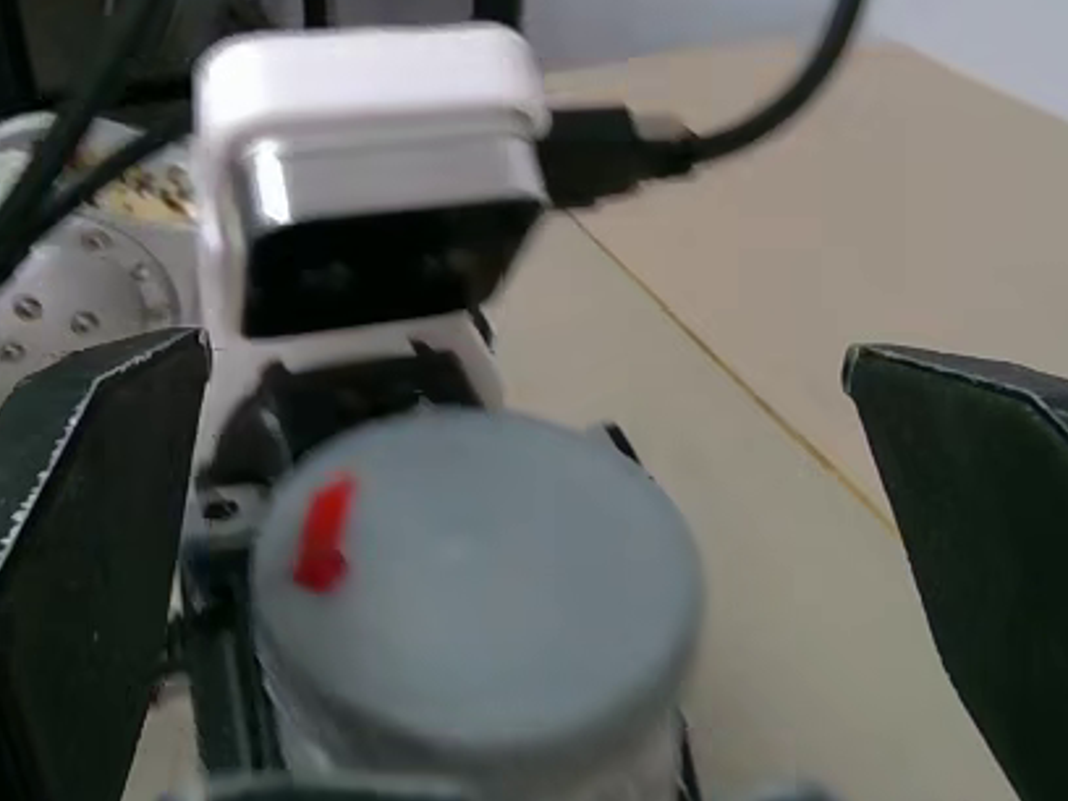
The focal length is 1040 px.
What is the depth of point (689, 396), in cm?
46.1
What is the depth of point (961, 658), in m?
0.083
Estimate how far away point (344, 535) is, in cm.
11.7
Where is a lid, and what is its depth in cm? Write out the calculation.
Location: (509, 608)
Endpoints: (255, 585), (700, 585)
Apparent size = 700 - 255 = 445 px
Real size: about 4.9 cm
Depth = focal length * real size / apparent size = 1040 * 4.9 / 445 = 11.5 cm
